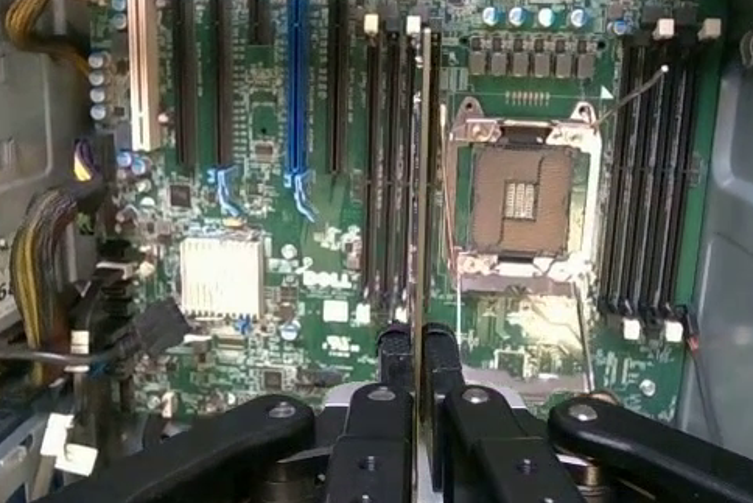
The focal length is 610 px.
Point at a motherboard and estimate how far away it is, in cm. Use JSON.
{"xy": [260, 63], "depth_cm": 32.0}
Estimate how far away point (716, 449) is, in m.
0.091
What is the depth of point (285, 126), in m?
0.324
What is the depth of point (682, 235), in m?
0.307
